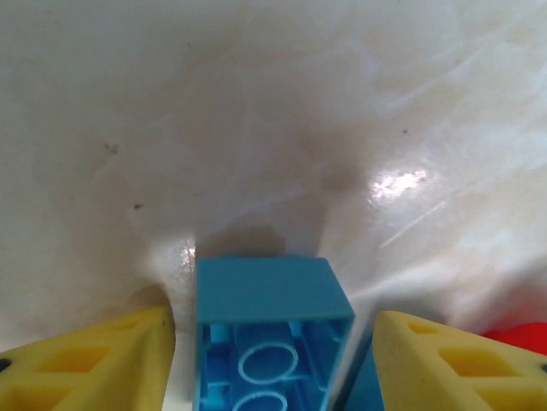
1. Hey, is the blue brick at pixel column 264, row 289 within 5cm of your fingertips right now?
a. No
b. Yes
b
